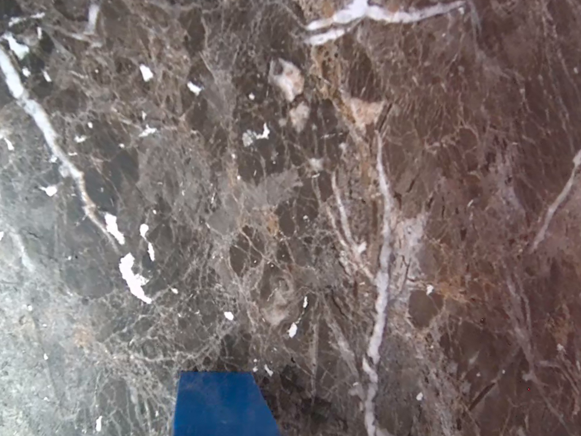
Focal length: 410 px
Seen from the camera, the point at [568, 304] lies at a depth of 8 inches.
The point at [265, 19] sits 7 inches from the camera.
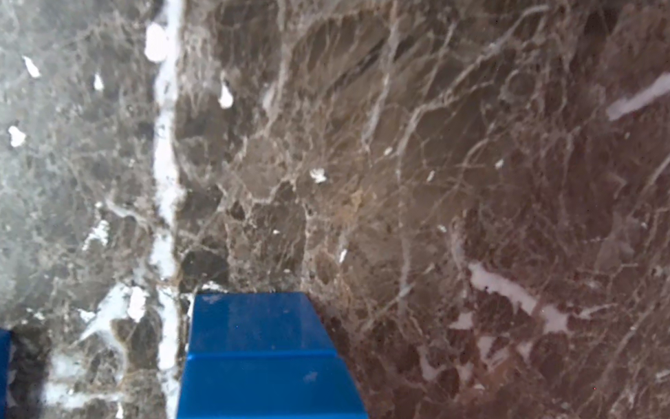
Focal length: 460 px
Seen from the camera, the point at [257, 385] lies at a depth of 3 inches.
The point at [133, 25] sits 4 inches from the camera.
